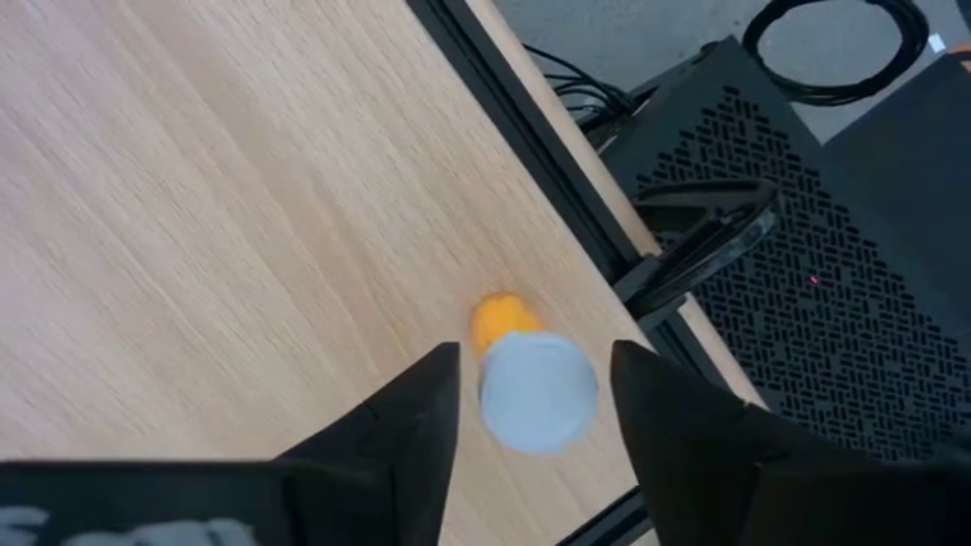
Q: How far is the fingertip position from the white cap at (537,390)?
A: 0.007 m in a straight line.
